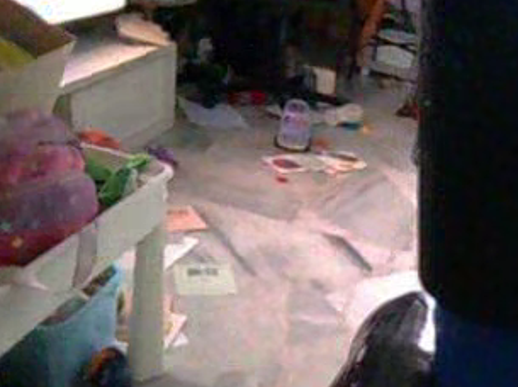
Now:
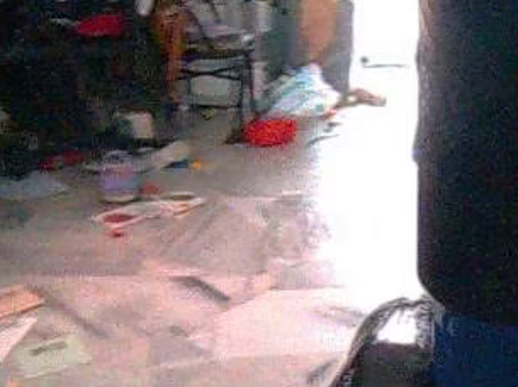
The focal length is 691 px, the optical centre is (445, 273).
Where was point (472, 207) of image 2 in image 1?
on the gripper
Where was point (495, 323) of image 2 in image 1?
on the gripper
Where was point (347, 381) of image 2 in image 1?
on the gripper
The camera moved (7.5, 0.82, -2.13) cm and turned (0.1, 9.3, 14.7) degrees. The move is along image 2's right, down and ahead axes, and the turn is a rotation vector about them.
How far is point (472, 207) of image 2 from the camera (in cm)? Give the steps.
In image 1: it moves with the camera, so can't triangulate
Depth ≈ 6.0 cm
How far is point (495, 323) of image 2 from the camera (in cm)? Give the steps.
In image 1: it moves with the camera, so can't triangulate
Depth ≈ 6.2 cm
